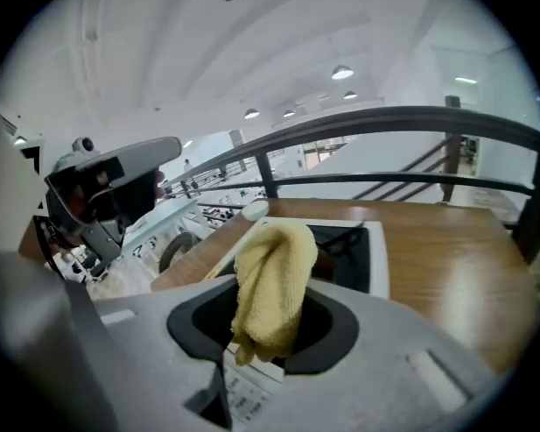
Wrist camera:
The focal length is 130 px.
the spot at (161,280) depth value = 33 cm.
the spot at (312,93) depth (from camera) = 404 cm.
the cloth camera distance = 8 cm.
